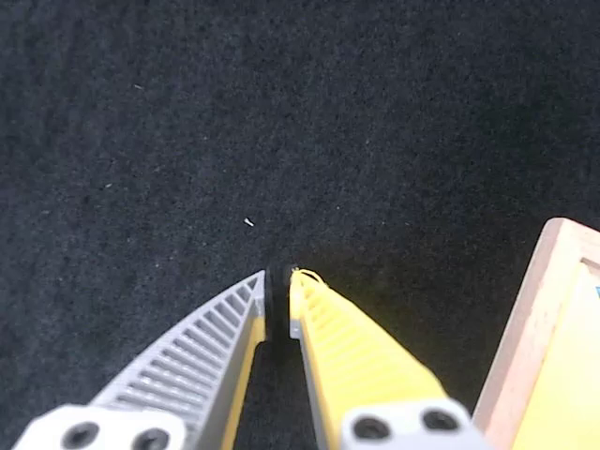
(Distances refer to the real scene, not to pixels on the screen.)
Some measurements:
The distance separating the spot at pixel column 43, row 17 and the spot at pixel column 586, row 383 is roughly 20.5 cm.
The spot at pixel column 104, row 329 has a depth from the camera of 13.2 cm.
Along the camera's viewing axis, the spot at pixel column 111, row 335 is 13.2 cm out.
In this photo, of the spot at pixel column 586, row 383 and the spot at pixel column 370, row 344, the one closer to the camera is the spot at pixel column 370, row 344.
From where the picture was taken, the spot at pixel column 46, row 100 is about 13.4 cm away.
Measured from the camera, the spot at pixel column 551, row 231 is 13.6 cm away.
